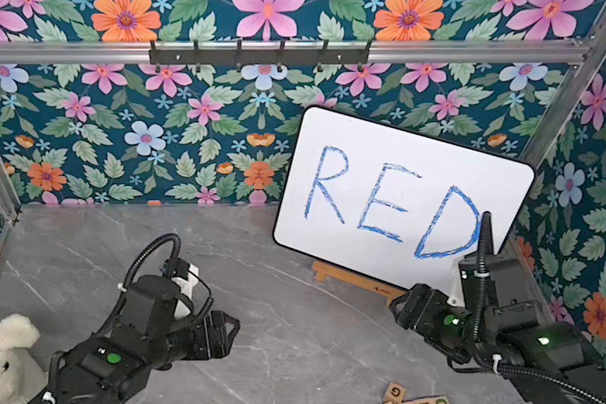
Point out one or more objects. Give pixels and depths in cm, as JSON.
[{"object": "wooden G letter block", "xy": [395, 390], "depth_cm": 90.6}]
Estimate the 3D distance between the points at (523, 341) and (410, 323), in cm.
17.8
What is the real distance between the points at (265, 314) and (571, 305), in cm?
62.0
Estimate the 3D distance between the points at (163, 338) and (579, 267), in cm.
84.9
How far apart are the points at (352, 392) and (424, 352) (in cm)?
16.9
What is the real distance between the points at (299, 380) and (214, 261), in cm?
32.0
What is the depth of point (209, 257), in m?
1.136
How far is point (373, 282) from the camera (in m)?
1.027
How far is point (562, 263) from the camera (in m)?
1.069
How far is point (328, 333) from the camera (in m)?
1.013
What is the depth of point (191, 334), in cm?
72.1
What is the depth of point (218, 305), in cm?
106.5
